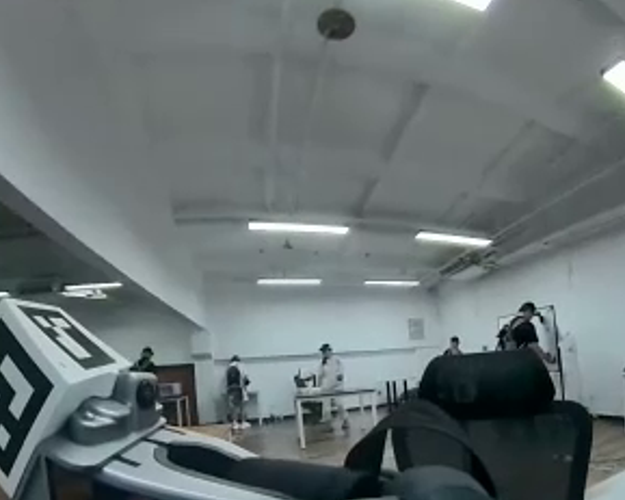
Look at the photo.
distance from camera to point (407, 182)?
Approx. 462 cm.
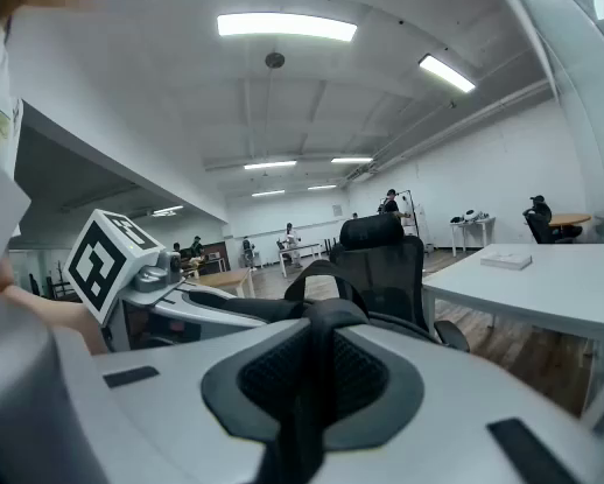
distance from camera to point (280, 216)?
Approx. 632 cm.
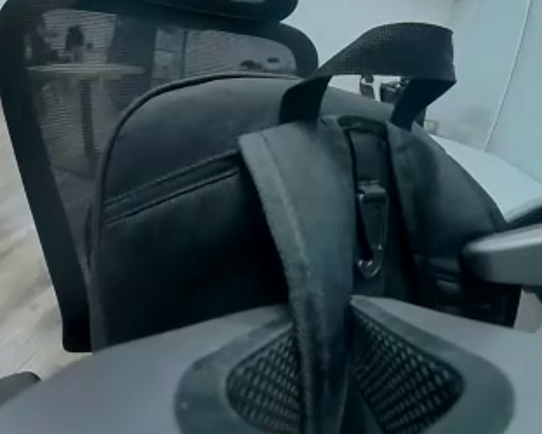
distance from camera to point (475, 80)?
Approx. 148 cm.
